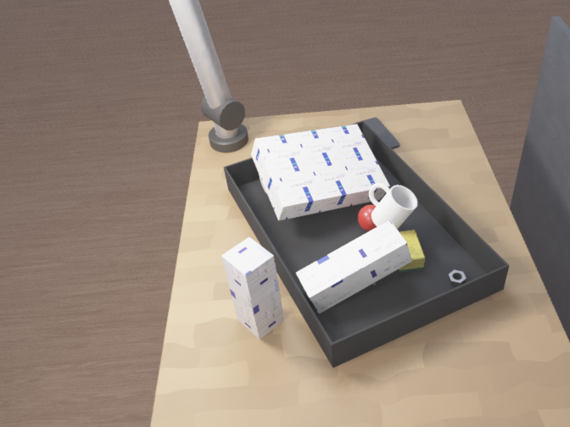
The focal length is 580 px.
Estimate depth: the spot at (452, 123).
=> Roughly 1.65 meters.
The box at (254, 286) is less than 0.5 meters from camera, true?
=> No.
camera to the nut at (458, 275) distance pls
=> Around 1.22 meters.
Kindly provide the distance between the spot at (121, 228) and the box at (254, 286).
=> Straight line: 1.93 meters.
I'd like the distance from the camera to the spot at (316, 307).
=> Estimated at 1.18 meters.
